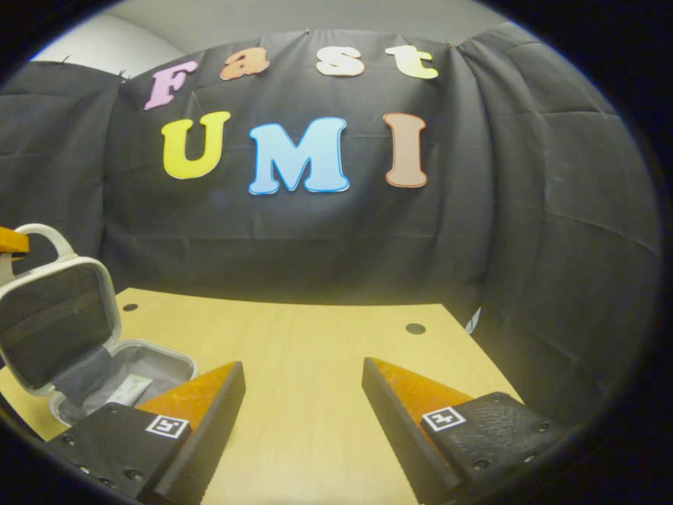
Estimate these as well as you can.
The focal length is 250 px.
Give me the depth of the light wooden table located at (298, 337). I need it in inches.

20.5 inches, roughly.

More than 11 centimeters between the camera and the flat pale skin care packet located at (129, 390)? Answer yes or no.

Yes.

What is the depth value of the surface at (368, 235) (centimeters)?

76.3 centimeters, roughly.

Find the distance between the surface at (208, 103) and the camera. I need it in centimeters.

66.1 centimeters, roughly.

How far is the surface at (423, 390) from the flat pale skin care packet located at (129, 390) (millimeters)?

My estimate is 478 millimeters.

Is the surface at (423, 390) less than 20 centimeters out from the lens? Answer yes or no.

Yes.

